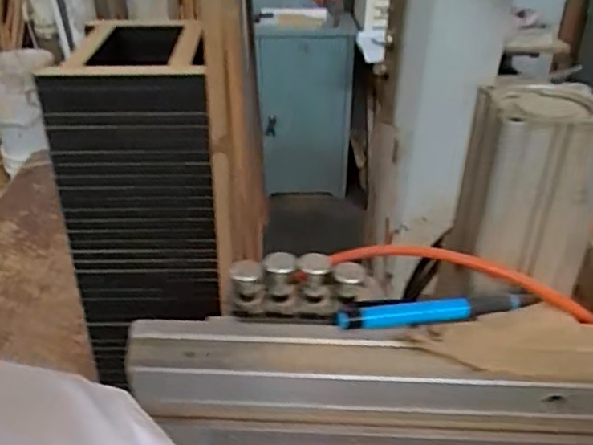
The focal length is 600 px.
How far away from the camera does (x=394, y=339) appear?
0.358 metres

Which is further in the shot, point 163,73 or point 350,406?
point 163,73

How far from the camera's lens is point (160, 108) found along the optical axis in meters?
0.648

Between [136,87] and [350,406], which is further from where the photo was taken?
[136,87]

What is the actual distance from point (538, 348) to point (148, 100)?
1.523 ft

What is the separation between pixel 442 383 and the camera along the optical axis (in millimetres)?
348

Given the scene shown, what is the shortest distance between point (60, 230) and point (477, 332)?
146.4cm

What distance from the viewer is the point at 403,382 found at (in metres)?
0.348

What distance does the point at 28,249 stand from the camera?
154.5 centimetres

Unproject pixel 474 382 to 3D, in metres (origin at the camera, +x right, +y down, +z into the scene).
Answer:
(0.101, 0.092, 0.348)

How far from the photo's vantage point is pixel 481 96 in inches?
14.22

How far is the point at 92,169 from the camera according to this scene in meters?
0.691

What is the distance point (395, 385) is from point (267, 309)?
0.089m

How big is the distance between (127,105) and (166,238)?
18.5cm

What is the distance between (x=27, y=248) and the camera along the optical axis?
1547mm

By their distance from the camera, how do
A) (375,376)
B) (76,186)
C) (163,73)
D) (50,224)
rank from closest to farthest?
(375,376) → (163,73) → (76,186) → (50,224)

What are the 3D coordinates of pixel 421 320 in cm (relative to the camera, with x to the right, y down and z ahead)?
(7.6, 6.0, 36.7)

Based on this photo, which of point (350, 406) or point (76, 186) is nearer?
point (350, 406)

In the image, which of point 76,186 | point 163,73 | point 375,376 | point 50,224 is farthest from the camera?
point 50,224

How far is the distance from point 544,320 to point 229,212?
434 millimetres

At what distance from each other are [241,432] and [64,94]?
1.489 ft

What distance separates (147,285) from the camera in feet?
2.573

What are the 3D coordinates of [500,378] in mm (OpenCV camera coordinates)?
(115, 89, 346)
